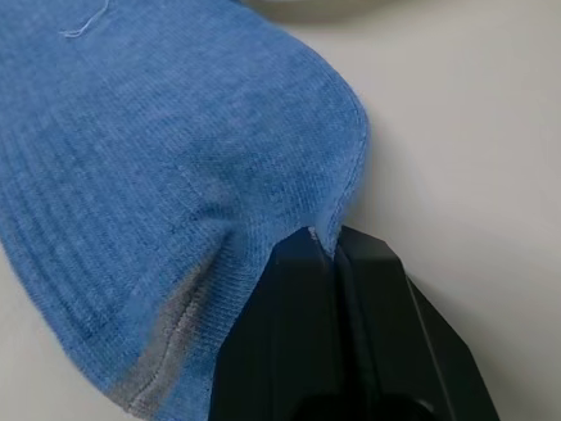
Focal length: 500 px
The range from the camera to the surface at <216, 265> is 9.6 cm.
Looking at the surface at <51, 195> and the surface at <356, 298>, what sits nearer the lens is the surface at <356, 298>.
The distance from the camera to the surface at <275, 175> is 10.4 cm.
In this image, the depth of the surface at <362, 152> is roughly 10.5 cm.
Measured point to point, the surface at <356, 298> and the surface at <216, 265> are 3.5 cm apart.
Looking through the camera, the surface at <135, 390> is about 8.8 cm away.
